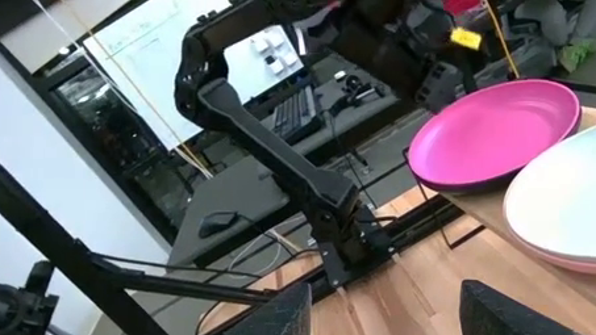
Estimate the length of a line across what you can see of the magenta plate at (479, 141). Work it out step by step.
Actual size ≈ 20.1 cm
Edges: (423, 183), (561, 84)
Size in pixels = √((561 - 423)² + (183 - 84)²) = 170 px
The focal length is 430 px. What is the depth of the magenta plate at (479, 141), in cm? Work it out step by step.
Distance = focal length × actual size / size in pixels = 430 × 20.1 / 170 = 50.8 cm
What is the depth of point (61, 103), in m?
3.172
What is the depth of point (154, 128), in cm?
321.6
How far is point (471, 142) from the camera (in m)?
0.554
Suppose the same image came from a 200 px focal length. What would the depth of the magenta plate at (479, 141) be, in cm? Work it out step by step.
Distance = focal length × actual size / size in pixels = 200 × 20.1 / 170 = 23.6 cm
